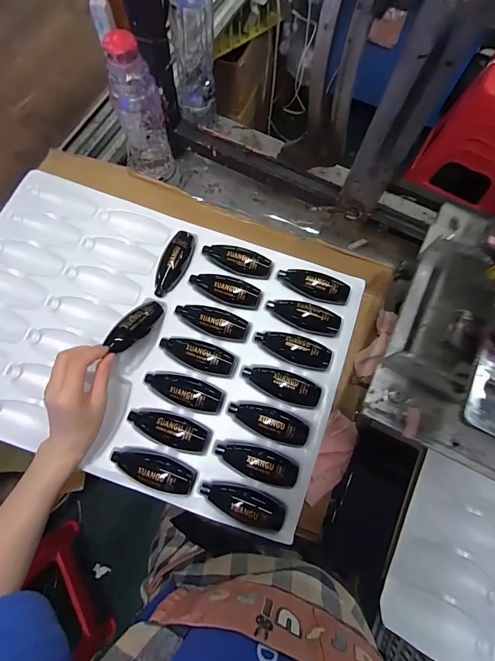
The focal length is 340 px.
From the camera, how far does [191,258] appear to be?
495 mm

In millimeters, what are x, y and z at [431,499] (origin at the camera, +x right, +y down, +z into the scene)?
(222, 204, 406)

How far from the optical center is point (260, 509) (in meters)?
0.392

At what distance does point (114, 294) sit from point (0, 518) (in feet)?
0.938

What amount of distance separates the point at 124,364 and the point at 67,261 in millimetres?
176

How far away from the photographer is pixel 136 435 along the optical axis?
0.428 metres

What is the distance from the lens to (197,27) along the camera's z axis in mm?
442

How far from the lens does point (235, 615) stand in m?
0.255

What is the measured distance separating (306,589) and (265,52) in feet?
4.899

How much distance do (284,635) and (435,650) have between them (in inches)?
8.88

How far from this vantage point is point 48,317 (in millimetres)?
464

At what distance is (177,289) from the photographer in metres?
0.482

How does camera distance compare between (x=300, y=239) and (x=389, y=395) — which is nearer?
(x=389, y=395)

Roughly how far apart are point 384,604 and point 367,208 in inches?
18.90

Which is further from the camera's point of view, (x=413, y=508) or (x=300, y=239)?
(x=300, y=239)

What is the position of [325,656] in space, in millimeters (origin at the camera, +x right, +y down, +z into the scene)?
(57, 235, 244)

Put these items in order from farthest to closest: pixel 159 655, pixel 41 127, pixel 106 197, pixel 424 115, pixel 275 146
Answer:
pixel 41 127 > pixel 275 146 > pixel 106 197 > pixel 424 115 > pixel 159 655

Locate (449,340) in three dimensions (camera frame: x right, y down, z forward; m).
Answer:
(0.110, 0.005, 0.184)

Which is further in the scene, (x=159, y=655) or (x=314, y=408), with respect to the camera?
(x=314, y=408)

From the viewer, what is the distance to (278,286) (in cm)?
48.7

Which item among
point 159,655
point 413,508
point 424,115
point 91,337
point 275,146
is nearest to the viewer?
point 159,655

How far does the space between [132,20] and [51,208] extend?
10.55 inches

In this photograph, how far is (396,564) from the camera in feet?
1.274
